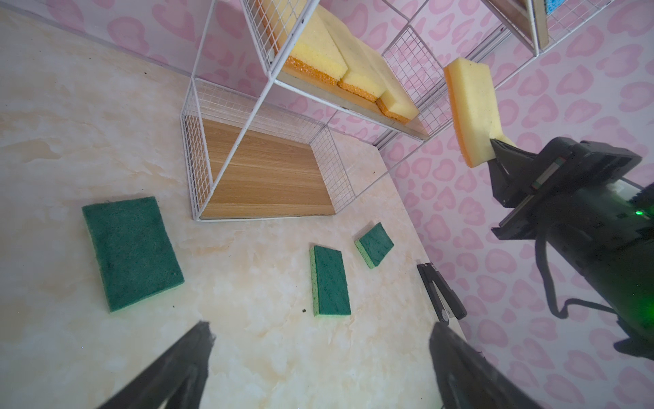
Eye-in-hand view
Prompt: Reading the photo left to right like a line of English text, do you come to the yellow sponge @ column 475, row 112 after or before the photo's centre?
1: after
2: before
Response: 1

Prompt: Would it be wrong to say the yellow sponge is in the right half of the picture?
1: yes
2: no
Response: 2

